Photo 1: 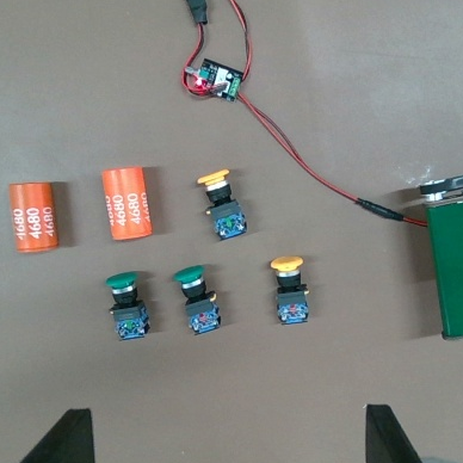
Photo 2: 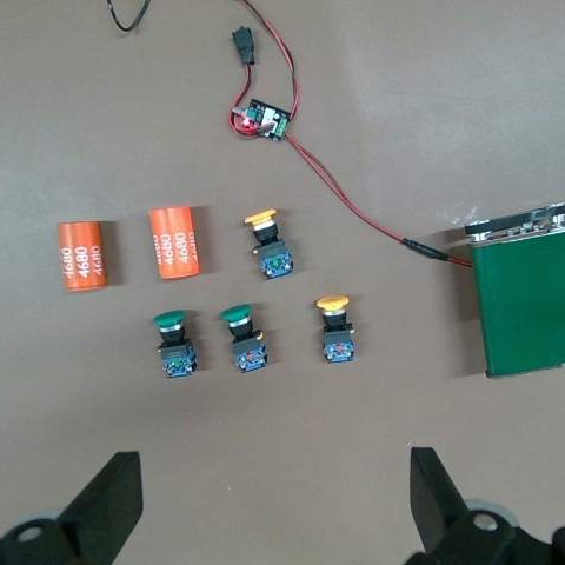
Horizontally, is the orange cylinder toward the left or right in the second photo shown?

left

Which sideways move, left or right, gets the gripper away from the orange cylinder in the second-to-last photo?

right

